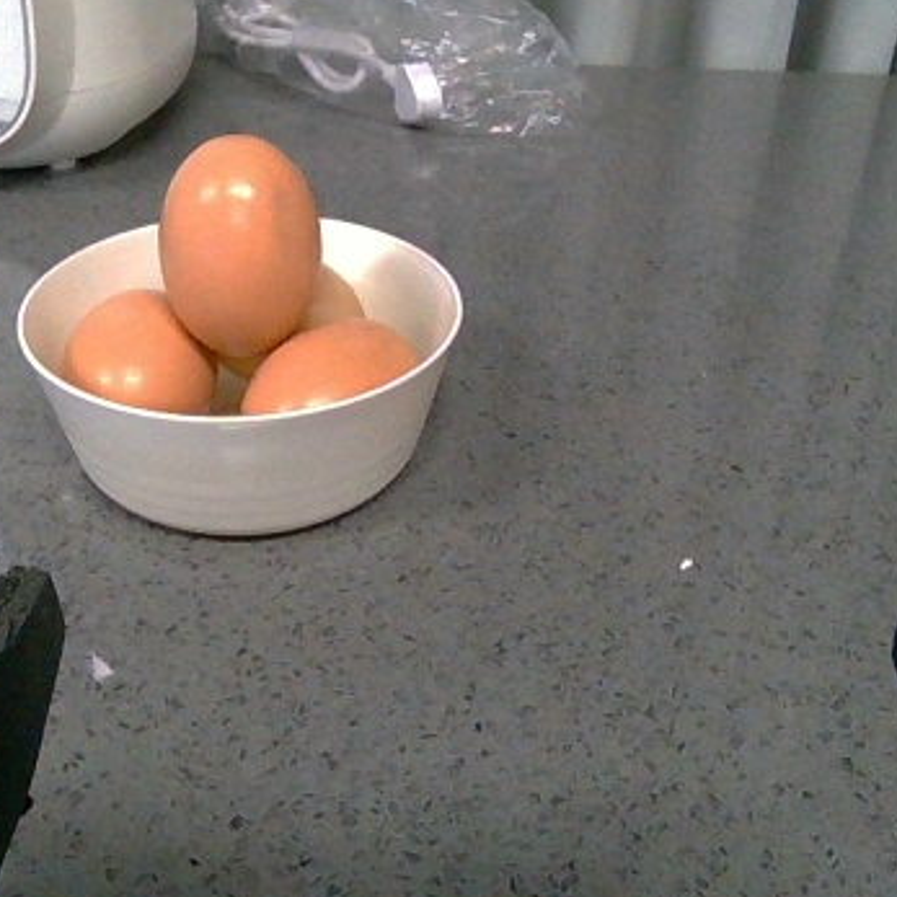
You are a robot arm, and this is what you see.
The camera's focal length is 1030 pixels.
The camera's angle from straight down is 55°.
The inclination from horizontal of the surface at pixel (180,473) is 75°.
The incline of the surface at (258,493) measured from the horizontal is 75°.
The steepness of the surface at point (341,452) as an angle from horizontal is 74°.
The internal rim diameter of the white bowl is 11 cm.
